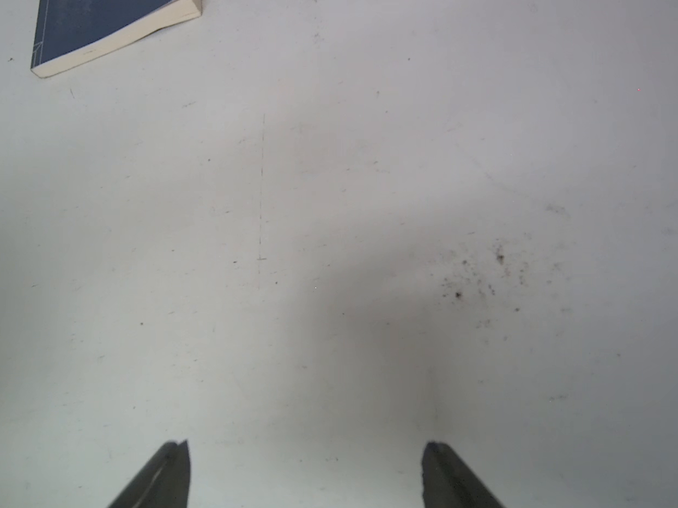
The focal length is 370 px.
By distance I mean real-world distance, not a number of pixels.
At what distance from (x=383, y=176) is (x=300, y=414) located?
0.105m

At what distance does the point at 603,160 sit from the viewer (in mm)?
159

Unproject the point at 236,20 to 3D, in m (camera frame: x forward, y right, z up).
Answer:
(0.215, -0.062, 0.131)

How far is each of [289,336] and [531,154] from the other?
0.412ft

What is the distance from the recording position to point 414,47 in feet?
0.615

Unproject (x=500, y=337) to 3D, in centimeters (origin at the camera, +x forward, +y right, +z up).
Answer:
(14.9, 6.0, -3.0)

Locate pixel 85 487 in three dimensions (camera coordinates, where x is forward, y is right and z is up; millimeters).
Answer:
(161, -122, -104)

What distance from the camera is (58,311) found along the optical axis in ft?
0.616

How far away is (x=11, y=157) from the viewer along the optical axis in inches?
8.85

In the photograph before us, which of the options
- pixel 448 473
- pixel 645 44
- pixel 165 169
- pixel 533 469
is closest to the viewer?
pixel 448 473

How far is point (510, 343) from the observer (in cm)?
14.8

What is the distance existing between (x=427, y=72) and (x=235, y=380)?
0.163 meters

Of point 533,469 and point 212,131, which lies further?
point 212,131

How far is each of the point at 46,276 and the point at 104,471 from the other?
10.8cm

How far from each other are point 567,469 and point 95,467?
0.198 meters

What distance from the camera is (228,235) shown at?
18.0 cm

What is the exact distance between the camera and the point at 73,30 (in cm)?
23.0

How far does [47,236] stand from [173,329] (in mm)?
108

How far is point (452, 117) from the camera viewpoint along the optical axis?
17.5cm

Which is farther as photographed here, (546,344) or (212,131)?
(212,131)

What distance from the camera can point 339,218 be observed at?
0.565 feet

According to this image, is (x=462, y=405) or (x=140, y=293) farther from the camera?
(x=140, y=293)

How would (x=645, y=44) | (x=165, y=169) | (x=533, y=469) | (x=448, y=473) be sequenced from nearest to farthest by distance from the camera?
(x=448, y=473) < (x=533, y=469) < (x=645, y=44) < (x=165, y=169)
